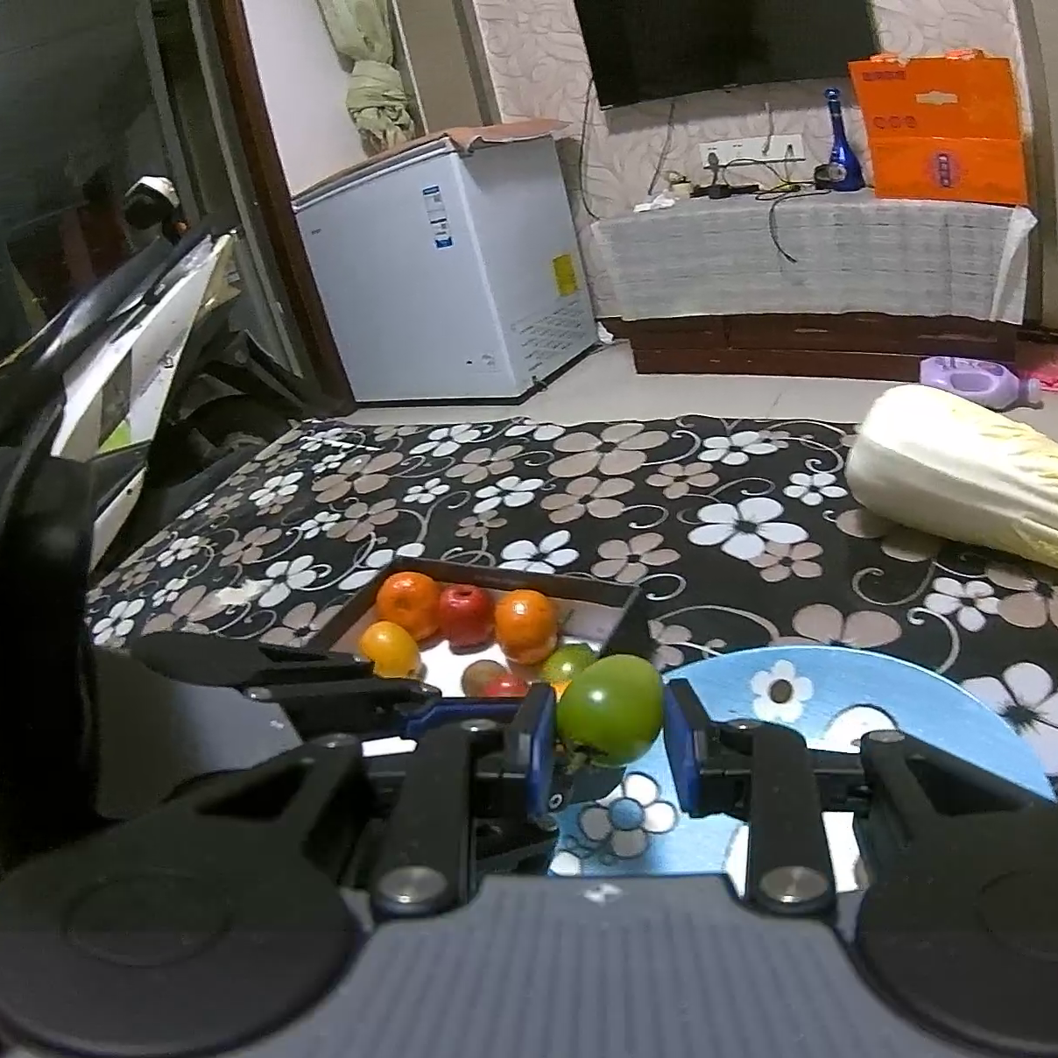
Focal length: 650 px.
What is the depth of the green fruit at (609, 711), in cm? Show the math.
Real span ≈ 2.5 cm
Opposite edges: (609, 657), (609, 765)
Span in pixels = 765 - 657 = 108 px
Depth = focal length · real span / span in pixels = 650 · 2.5 / 108 = 15.0 cm
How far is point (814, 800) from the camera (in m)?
0.074
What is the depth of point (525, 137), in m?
1.762
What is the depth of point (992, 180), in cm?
119.1
